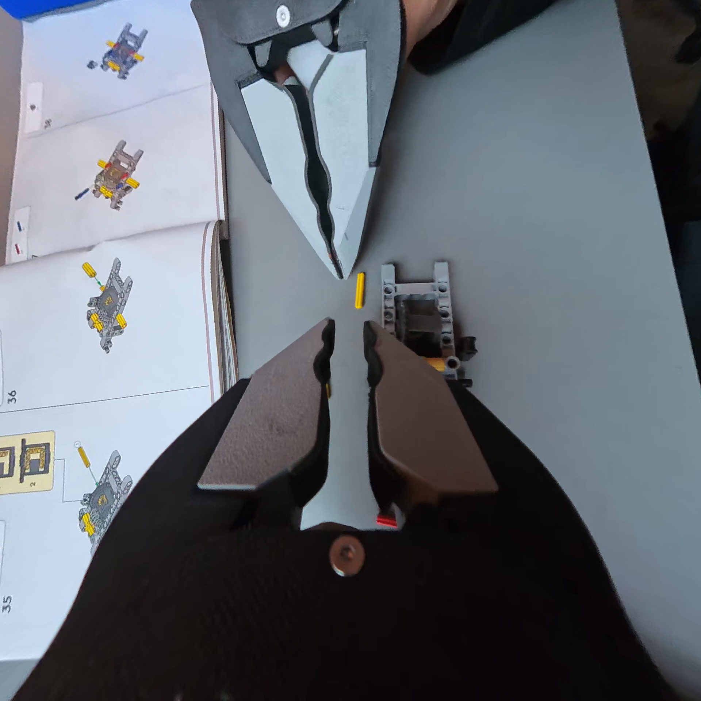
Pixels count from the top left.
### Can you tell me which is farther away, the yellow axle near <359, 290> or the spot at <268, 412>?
the yellow axle near <359, 290>

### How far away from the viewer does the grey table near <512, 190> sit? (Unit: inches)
approx. 7.4 in

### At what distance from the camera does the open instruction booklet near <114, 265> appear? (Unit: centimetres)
approx. 21.2 cm

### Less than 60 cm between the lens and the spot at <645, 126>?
no

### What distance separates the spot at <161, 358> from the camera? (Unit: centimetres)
approx. 19.6 cm

